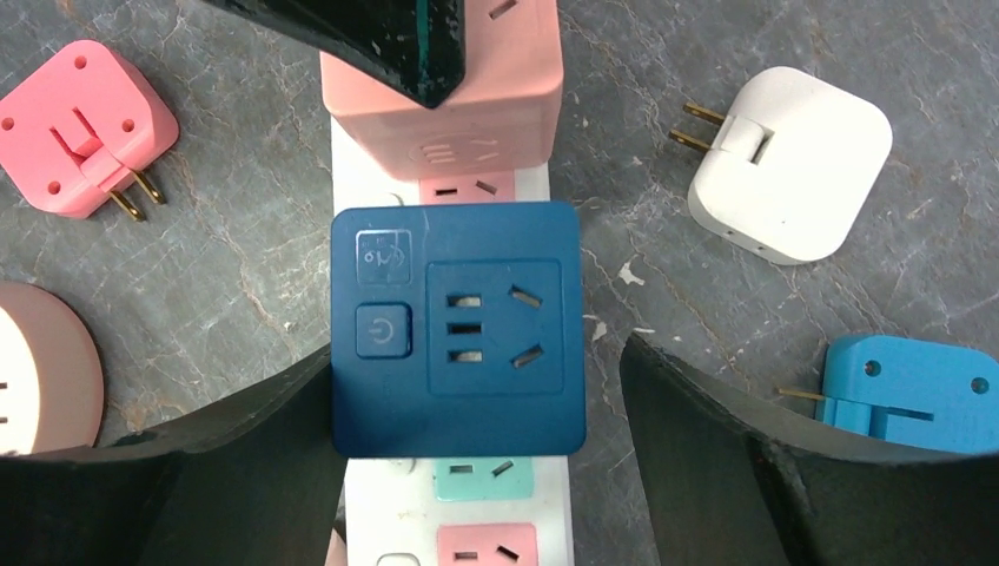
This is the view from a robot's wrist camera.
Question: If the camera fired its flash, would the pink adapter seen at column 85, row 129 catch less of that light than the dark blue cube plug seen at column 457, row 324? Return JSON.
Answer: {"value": "yes"}

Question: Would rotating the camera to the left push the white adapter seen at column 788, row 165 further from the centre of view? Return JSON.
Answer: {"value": "yes"}

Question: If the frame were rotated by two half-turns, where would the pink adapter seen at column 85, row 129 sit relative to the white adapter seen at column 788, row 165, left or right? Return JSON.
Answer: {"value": "left"}

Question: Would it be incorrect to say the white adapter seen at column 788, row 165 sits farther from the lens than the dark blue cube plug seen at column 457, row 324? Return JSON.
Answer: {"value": "no"}

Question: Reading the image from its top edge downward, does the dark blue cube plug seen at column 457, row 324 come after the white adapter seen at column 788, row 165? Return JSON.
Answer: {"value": "yes"}

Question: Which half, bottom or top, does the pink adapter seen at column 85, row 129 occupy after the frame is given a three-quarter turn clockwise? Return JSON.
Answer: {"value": "bottom"}

